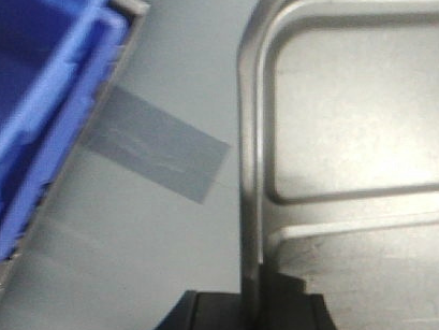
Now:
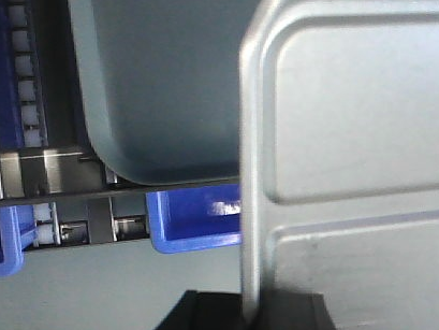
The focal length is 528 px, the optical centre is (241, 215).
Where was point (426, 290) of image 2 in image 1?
[422, 288]
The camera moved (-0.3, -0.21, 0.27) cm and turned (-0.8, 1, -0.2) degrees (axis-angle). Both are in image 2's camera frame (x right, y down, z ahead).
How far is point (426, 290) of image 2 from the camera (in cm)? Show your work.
Same point in image 1: (422, 288)
Lens distortion: small
Corrected for the turn = (422, 288) rotated by (0.8, -1, 0.2) degrees = (411, 281)
Parallax in x = 411 - 426 = -15 px
Pixels from centre = 411 - 241 = 170 px
Depth = (focal length * move right - pixels from centre * move ahead) / parallax = (528 * (-0.3) - 170 * 0.27) / (-15) = (-158.4 - 45.9) / (-15) = -204.3 / (-15) = 13.6 cm
